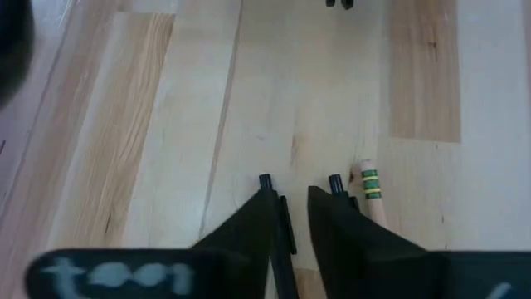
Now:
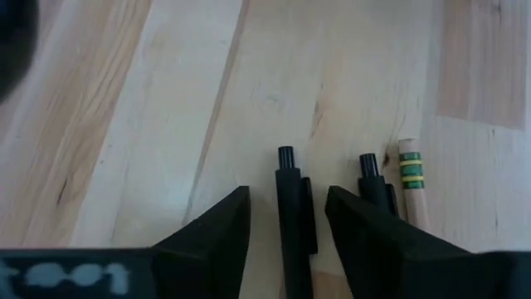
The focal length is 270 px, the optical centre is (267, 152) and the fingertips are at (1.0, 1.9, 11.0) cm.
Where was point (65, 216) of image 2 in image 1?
[112, 240]
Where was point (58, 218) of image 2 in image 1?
[107, 242]
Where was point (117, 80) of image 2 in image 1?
[141, 133]
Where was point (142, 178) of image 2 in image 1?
[165, 209]
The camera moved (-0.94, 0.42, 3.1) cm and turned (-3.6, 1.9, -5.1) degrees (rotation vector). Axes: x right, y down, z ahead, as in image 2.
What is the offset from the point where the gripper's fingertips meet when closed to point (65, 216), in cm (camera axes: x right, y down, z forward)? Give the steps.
Match in image 1: (112, 240)
Lens distortion: small
With the camera's turn undone = (112, 240) rotated by (3.6, -1.9, 5.1) degrees = (96, 209)
Shift in x = 96 − 65 = 31 px
Pixels from centre = 96 − 267 = -171 px
Depth = (focal length × move right − pixels from centre × move ahead) ÷ shift = (270 × (-0.94) − (-171) × 3.1) ÷ 31 = (-253.8 − (-530.1)) ÷ 31 = 276.3 ÷ 31 = 8.9 cm
Right of the camera = (x − centre x) × depth ÷ focal length = (65 − 267) × 8.9 ÷ 270 = -6.7 cm
Down from the camera = (y − centre y) × depth ÷ focal length = (216 − 152) × 8.9 ÷ 270 = 2.1 cm
Offset = (right, down, depth) − fingertips = (-6.7, 2.1, 8.9) − (1.0, 1.9, 11.0) = (-7.7, 0.2, -2.1) cm
Between the fingers? no
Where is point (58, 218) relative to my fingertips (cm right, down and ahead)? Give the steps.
Match in image 1: (107, 242)
Lens distortion: small
With the camera's turn undone = (107, 242) rotated by (3.6, -1.9, 5.1) degrees = (91, 210)
Shift in x = 91 − 58 = 33 px
Pixels from centre = 91 − 267 = -176 px
Depth = (focal length × move right − pixels from centre × move ahead) ÷ shift = (270 × (-0.94) − (-176) × 3.1) ÷ 33 = (-253.8 − (-545.6)) ÷ 33 = 291.8 ÷ 33 = 8.8 cm
Right of the camera ≈ -7.0 cm
Down from the camera ≈ 2.2 cm
Offset = (right, down, depth) − fingertips = (-7.0, 2.2, 8.8) − (1.0, 1.9, 11.0) = (-8.0, 0.3, -2.2) cm
Between the fingers? no
